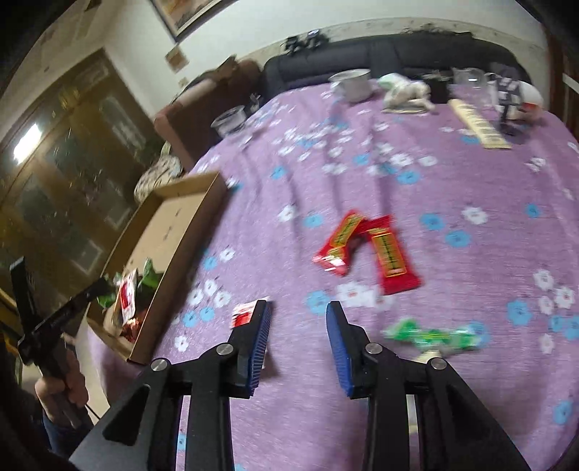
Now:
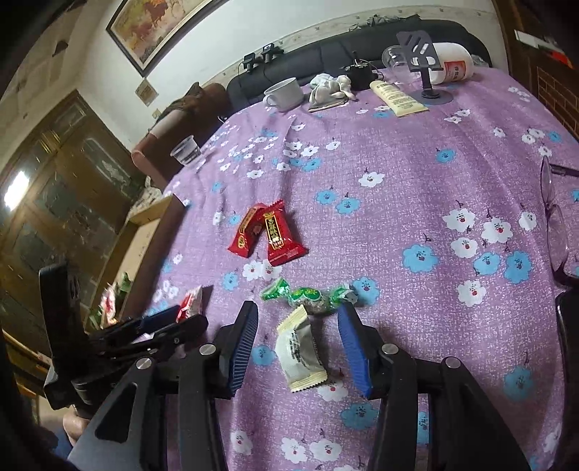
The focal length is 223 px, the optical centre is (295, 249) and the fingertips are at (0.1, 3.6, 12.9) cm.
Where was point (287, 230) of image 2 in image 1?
[400, 255]
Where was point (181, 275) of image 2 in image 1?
[235, 278]
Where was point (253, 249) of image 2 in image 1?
[350, 267]
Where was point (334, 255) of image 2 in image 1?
[449, 292]
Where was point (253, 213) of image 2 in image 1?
[354, 224]
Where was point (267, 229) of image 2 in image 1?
[377, 249]
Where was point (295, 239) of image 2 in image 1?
[407, 266]
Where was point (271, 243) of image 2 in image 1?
[387, 268]
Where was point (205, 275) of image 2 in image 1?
[275, 287]
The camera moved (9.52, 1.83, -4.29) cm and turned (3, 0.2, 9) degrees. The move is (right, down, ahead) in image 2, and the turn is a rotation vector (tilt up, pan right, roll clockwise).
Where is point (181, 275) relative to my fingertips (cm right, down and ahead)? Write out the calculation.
In image 1: (235, 278)
Lens distortion: too large to triangulate
Depth by eye ≈ 27.2 cm
Right of the camera ≈ -15.4 cm
Down from the camera ≈ 3.5 cm
Offset = (right, down, depth) − fingertips = (-15.4, 3.5, 27.2) − (0.1, 3.6, 12.9) = (-15.5, -0.1, 14.3) cm
Between the fingers? no
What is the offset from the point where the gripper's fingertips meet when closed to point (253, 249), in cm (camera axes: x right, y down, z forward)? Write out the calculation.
In image 1: (350, 267)
Lens distortion: small
With the camera's turn undone = (350, 267) rotated by (-3, -0.2, -9) degrees = (352, 270)
Parallax in x = 352 − 253 = 99 px
Pixels from centre = 352 − 295 = 57 px
Depth = (focal length × move right − pixels from centre × move ahead) ÷ parallax = (223 × 9.52 − 57 × (-4.29)) ÷ 99 = (2122.96 − (-244.53)) ÷ 99 = 2367.49 ÷ 99 = 23.9 cm
Right of the camera = (x − centre x) × depth ÷ focal length = (253 − 295) × 23.9 ÷ 223 = -4.5 cm
Down from the camera = (y − centre y) × depth ÷ focal length = (249 − 249) × 23.9 ÷ 223 = 0.0 cm
Offset = (right, down, depth) − fingertips = (-4.5, 0.0, 23.9) − (0.1, 3.6, 12.9) = (-4.6, -3.6, 11.0) cm
Between the fingers? no
